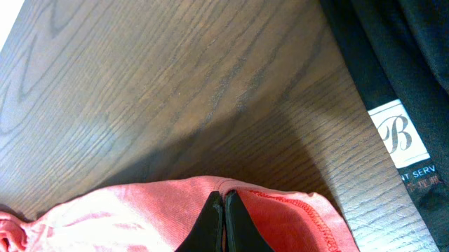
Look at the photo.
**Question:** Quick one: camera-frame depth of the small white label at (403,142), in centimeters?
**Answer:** Roughly 12.8 cm.

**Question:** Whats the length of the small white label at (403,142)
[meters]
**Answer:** It measures roughly 0.036 m.

